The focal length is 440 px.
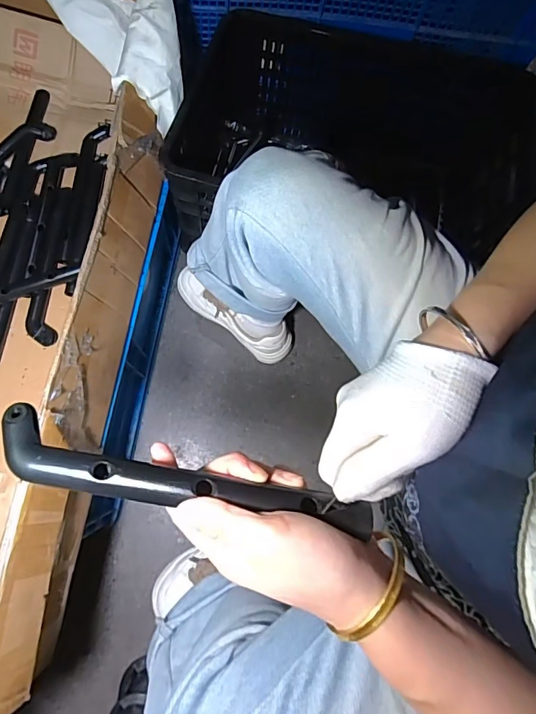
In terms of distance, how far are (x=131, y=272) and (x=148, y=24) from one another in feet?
1.157

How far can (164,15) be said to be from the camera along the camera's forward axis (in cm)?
52.3

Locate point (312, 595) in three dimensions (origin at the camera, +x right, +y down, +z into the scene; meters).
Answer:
(0.021, 0.122, 0.281)

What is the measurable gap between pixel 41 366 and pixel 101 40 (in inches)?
20.64

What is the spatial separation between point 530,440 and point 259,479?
0.153 meters

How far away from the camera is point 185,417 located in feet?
2.725

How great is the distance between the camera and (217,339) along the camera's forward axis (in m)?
0.856

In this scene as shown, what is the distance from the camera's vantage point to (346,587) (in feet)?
0.918

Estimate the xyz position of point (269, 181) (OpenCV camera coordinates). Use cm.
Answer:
(0.0, -17.5, 40.4)

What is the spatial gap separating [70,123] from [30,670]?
0.706 metres

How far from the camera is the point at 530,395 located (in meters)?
0.252

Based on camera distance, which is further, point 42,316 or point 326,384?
point 326,384

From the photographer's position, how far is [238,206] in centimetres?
42.4

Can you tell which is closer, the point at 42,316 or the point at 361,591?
the point at 361,591

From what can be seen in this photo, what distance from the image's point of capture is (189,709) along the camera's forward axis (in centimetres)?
39.8

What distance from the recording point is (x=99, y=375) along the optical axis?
21.92 inches

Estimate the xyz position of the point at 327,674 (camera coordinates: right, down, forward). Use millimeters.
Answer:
(40, 230, 410)

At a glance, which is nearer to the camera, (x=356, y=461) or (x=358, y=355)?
(x=356, y=461)

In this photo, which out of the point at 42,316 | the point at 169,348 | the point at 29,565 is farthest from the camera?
the point at 169,348

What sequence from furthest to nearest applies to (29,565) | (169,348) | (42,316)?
(169,348), (42,316), (29,565)

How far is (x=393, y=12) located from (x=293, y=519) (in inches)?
30.71

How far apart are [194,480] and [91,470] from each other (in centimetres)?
6.5

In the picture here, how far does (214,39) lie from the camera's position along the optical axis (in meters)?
0.699
